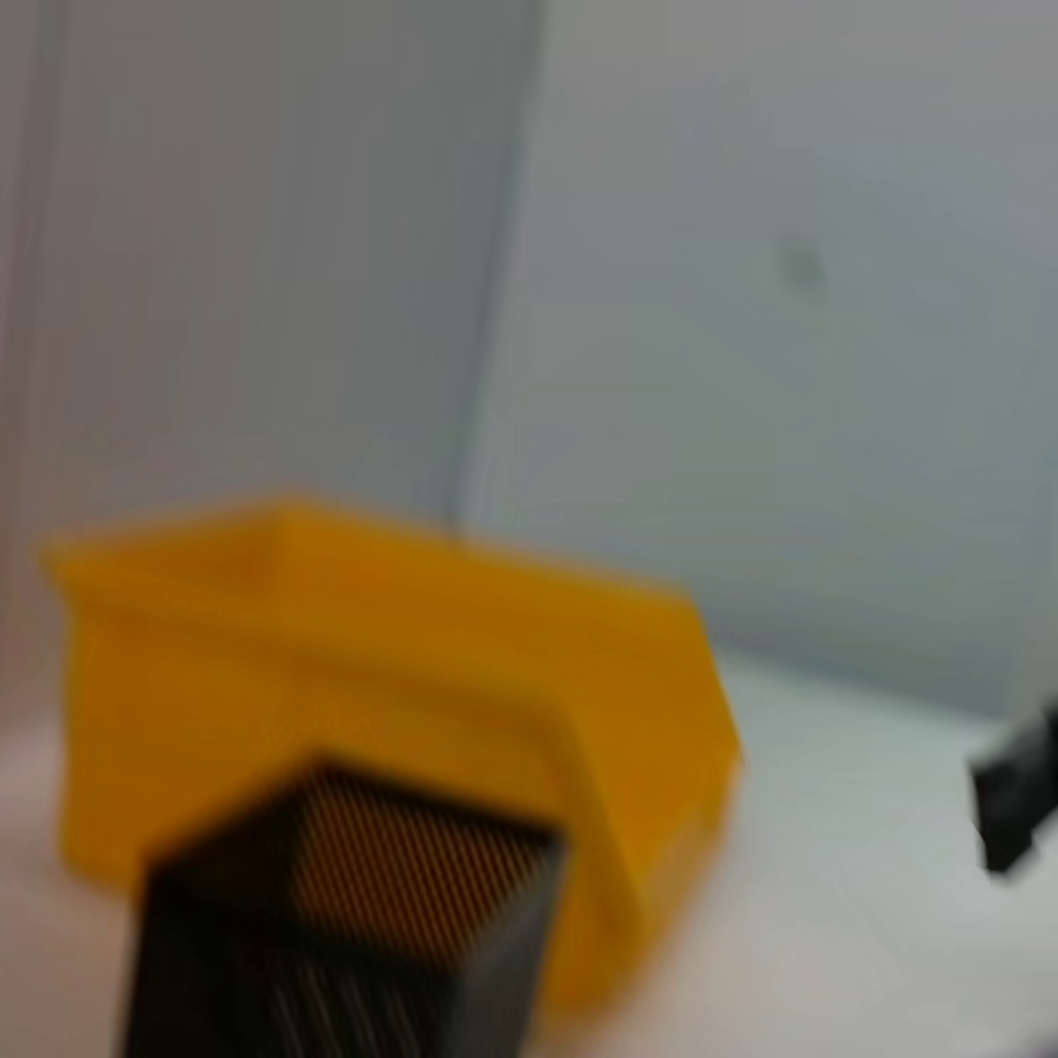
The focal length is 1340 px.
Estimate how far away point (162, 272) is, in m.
0.58
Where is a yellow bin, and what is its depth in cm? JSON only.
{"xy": [389, 686], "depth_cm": 40.5}
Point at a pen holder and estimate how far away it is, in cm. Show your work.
Position in the image: (344, 929)
Edge pixels: (142, 912), (552, 912)
Span in the image = 552 - 142 = 410 px
Physical span: about 9.0 cm
Depth = focal length * physical span / span in the image = 1340 * 9.0 / 410 = 29.4 cm
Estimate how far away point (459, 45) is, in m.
0.78
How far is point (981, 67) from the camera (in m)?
0.83
